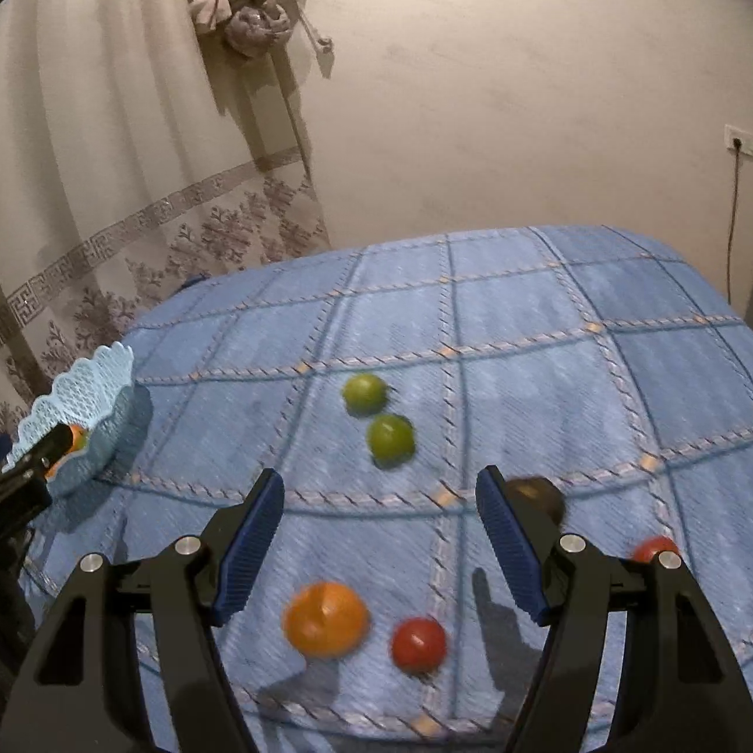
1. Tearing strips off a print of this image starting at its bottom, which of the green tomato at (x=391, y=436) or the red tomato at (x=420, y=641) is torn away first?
the red tomato
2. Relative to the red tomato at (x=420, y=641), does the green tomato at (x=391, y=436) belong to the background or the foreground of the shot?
the background
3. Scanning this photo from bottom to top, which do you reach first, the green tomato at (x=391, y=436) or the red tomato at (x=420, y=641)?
the red tomato
